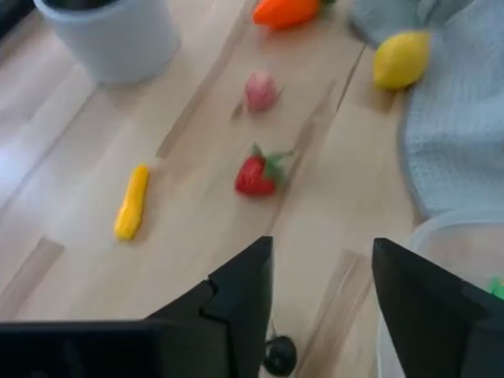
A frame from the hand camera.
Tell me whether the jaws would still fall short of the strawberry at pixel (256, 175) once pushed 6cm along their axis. Yes.
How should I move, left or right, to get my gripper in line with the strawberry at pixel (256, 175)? Left.
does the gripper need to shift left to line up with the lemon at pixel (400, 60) No.
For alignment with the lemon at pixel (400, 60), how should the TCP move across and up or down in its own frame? 0.080m right, 0.062m up.
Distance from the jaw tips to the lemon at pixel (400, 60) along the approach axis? 0.209m.
